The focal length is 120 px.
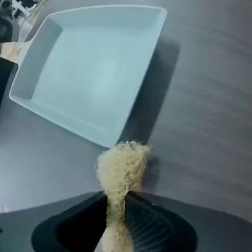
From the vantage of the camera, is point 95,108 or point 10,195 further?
point 10,195

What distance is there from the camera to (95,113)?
0.153m

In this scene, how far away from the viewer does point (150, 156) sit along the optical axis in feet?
0.449

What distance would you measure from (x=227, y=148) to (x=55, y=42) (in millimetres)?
304

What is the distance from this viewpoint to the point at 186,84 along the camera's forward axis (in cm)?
13.5

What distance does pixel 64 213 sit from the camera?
0.056 metres

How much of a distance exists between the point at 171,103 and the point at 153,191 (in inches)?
4.08

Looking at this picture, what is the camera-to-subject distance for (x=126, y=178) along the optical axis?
0.334ft

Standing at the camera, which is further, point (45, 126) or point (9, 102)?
point (9, 102)

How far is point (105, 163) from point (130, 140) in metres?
0.047

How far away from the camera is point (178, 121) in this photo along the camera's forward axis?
5.27 inches

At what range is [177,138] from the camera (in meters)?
0.133

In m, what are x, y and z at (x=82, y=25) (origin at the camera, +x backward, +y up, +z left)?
(-0.160, 0.162, 0.065)

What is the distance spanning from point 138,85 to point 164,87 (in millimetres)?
41

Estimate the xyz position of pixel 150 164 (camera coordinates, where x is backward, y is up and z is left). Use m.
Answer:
(-0.136, -0.044, -0.028)

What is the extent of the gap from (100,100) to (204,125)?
12.8 cm

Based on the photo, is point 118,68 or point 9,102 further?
point 9,102

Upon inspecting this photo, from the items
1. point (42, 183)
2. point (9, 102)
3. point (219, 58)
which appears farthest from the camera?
point (9, 102)

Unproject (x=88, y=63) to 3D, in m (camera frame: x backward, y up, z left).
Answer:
(-0.161, 0.090, 0.052)

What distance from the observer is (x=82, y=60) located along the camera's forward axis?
0.164 metres

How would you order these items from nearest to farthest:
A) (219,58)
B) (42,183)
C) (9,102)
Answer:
(219,58), (42,183), (9,102)

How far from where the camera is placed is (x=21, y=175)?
17.4 centimetres

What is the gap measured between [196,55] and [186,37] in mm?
32
